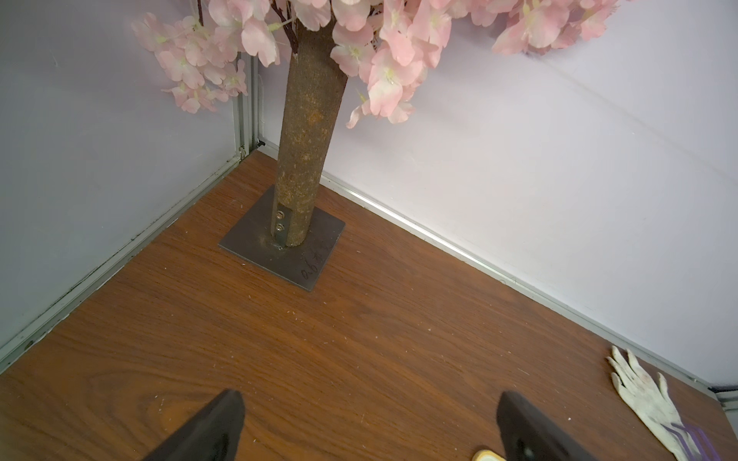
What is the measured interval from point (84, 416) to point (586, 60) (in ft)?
2.067

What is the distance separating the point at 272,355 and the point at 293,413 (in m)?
0.065

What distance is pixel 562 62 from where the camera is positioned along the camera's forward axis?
0.315 m

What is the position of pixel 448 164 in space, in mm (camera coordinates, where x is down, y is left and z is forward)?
(-132, -135, 444)

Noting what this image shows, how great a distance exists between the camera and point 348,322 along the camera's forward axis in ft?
1.199

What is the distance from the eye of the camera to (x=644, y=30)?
27.8 cm

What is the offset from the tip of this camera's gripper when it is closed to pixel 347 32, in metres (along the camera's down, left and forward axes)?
(-0.184, 0.015, 0.076)

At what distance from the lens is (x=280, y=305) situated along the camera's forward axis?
34.6 centimetres

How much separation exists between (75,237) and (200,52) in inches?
9.75

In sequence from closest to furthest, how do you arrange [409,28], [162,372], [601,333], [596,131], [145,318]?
[409,28] < [162,372] < [145,318] < [596,131] < [601,333]

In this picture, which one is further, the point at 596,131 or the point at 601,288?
the point at 601,288

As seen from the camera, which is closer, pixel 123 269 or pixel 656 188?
pixel 123 269

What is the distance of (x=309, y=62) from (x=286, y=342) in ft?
0.926

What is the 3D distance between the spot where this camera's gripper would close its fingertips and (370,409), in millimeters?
256

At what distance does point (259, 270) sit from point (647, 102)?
0.533 m

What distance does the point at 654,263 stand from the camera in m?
0.445

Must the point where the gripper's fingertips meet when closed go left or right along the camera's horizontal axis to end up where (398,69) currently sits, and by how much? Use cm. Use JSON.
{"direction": "right", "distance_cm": 1.9}

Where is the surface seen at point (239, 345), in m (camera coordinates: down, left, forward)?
(0.108, 0.153, 0.304)

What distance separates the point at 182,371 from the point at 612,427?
2.082 ft

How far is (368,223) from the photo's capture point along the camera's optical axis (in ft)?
1.597

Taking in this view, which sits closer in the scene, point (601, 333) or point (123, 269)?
point (123, 269)

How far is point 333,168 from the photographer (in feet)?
1.689

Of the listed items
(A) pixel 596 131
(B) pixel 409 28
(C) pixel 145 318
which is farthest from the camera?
(A) pixel 596 131

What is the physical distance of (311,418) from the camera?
0.288 m

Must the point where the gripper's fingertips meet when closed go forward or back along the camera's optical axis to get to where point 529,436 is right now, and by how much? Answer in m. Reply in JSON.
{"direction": "back", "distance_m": 0.021}

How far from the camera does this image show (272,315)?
33.5 cm

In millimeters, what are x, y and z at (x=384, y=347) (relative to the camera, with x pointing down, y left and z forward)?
(131, -21, 363)
